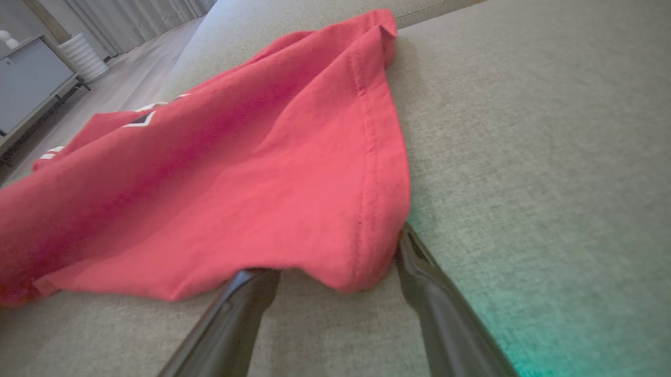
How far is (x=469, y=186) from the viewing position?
0.337ft

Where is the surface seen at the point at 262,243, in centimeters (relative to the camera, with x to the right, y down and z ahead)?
(-2.7, 1.3, 9.5)

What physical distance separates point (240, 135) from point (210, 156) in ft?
0.068

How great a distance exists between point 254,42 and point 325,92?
34.4 cm

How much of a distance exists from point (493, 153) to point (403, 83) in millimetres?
79

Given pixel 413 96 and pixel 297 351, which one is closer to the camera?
pixel 297 351

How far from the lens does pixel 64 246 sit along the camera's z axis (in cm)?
12.3

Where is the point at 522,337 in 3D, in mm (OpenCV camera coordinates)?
(52, 36, 70)

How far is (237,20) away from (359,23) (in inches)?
15.21

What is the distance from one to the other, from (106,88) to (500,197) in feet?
9.568

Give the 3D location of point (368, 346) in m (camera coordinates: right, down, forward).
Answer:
(0.010, 0.042, 0.079)

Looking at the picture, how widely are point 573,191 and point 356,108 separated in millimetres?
99

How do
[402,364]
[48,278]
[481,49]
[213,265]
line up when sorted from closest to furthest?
[402,364] → [213,265] → [48,278] → [481,49]

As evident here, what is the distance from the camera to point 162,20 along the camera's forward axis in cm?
270.9

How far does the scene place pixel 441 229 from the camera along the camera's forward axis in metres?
0.095

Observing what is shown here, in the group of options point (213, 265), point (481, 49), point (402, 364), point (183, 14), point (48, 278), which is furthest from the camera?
point (183, 14)

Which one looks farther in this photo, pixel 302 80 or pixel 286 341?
pixel 302 80

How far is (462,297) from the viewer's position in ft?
0.226

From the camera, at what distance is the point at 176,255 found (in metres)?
0.111

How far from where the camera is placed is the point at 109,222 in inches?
5.10

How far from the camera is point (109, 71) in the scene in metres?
2.405

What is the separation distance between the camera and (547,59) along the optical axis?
14.0cm

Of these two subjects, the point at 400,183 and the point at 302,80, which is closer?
the point at 400,183
